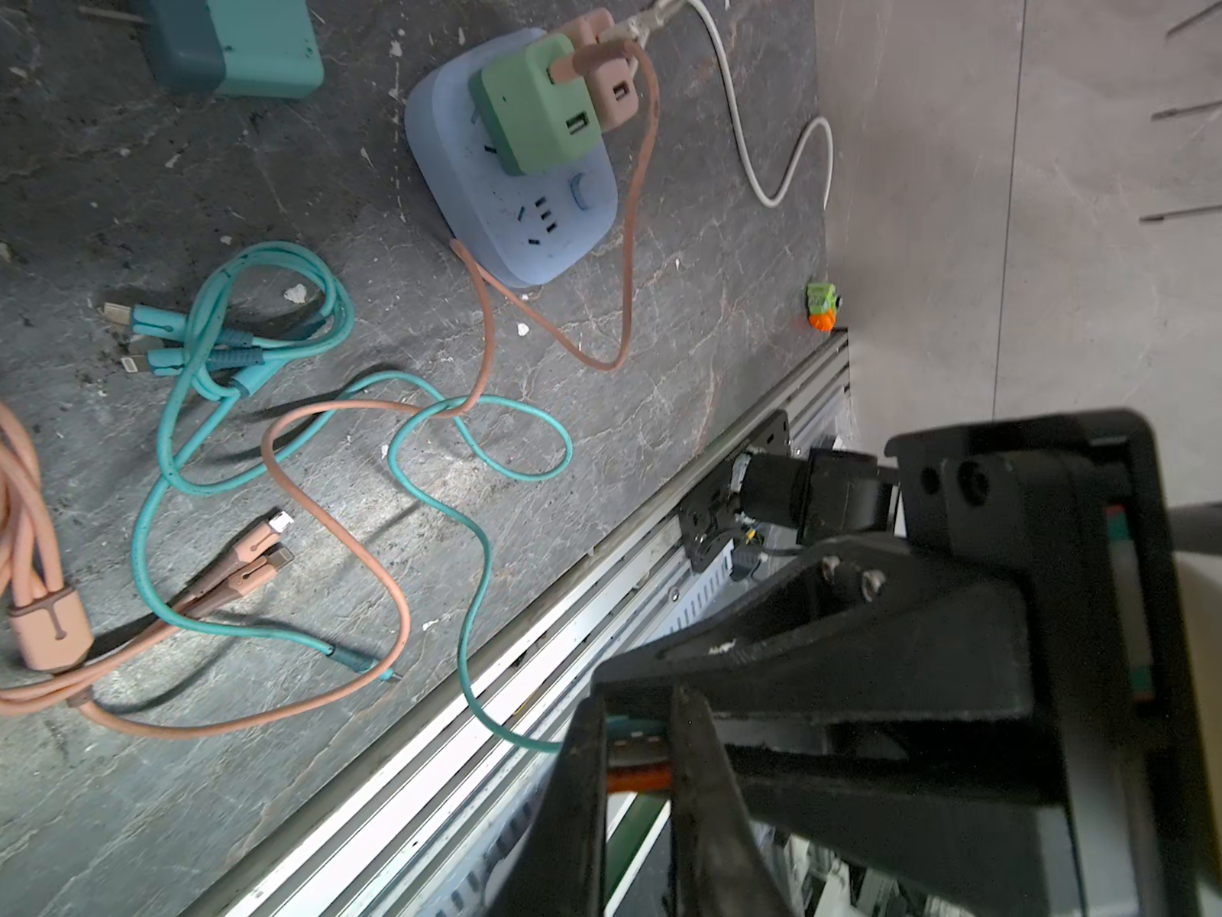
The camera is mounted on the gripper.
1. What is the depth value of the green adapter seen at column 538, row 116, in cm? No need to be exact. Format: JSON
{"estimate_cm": 21}
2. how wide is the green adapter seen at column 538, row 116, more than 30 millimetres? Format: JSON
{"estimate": true}
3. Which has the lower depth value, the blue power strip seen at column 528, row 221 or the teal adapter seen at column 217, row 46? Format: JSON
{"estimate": "teal adapter"}
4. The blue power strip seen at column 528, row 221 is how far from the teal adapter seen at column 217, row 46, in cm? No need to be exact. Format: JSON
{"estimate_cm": 12}
